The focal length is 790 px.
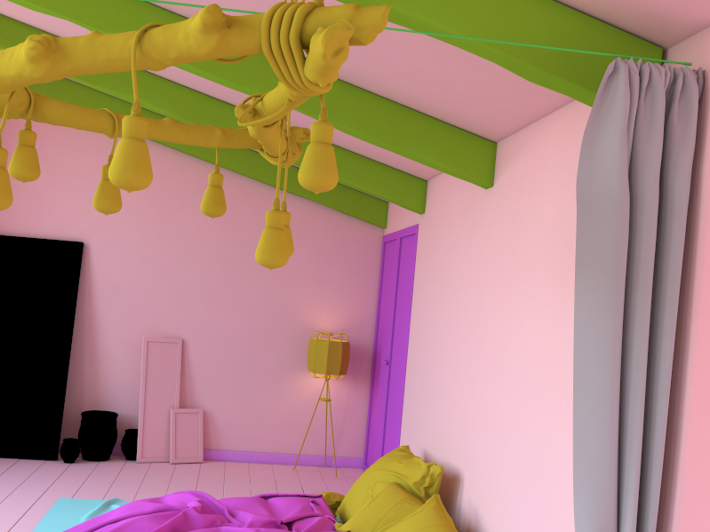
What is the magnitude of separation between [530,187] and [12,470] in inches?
217

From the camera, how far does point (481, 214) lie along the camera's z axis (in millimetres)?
5251

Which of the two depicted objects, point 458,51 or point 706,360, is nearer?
point 706,360

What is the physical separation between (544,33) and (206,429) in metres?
6.39

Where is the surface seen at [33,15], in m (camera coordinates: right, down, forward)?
(-2.44, -1.90, 6.06)

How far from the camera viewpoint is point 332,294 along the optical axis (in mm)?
8600

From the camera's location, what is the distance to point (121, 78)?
256 inches

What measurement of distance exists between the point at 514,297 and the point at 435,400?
1700mm

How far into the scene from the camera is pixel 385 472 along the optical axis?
536cm

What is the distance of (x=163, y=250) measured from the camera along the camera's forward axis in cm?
834

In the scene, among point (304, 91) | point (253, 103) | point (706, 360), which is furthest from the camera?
point (706, 360)

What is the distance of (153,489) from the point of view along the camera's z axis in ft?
22.8

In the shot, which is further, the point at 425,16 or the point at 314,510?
the point at 314,510

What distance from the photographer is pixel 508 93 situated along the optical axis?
13.6 feet

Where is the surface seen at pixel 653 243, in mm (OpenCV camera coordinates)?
(1036, -76, 2753)

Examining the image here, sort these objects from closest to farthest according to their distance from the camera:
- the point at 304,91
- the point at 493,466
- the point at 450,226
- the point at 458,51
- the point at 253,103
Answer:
the point at 304,91
the point at 253,103
the point at 458,51
the point at 493,466
the point at 450,226

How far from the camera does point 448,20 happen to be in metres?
2.96

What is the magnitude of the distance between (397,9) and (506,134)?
2.05 meters

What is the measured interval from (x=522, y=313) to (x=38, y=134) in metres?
5.92

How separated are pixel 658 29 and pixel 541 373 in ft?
5.74

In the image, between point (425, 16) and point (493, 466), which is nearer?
point (425, 16)

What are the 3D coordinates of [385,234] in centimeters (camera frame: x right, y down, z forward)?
(33, -35, 862)

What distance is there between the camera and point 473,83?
13.8ft
